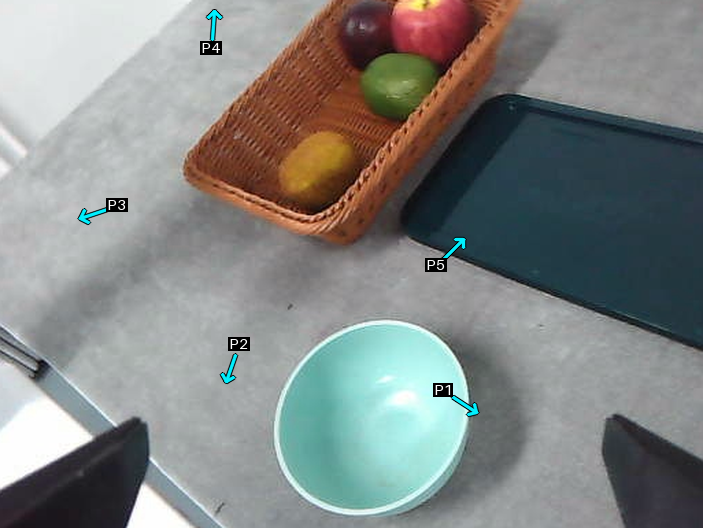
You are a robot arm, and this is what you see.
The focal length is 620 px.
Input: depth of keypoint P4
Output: Around 32.5 inches
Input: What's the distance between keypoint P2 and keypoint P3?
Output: Around 11.9 inches
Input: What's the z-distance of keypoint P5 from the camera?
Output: Around 18.4 inches
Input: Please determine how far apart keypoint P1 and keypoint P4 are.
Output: Around 25.9 inches
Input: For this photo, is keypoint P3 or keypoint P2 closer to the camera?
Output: Keypoint P2
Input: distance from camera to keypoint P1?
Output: Around 15.5 inches
